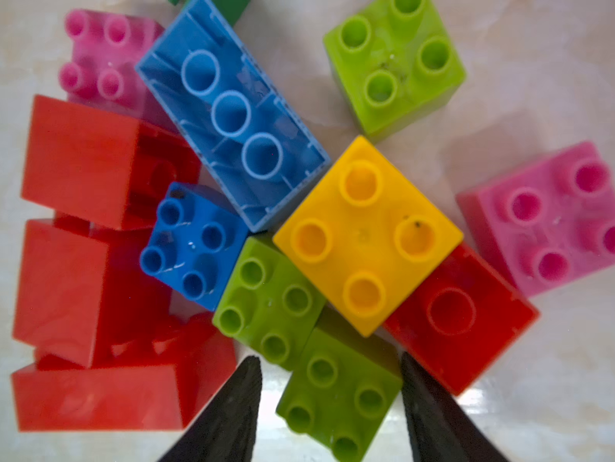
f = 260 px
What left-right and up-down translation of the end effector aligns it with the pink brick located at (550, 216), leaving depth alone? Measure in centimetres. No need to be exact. right 6 / up 6
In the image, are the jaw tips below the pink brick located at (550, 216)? yes
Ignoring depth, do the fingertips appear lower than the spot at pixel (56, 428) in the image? no
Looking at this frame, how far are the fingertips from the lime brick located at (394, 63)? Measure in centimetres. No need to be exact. 10
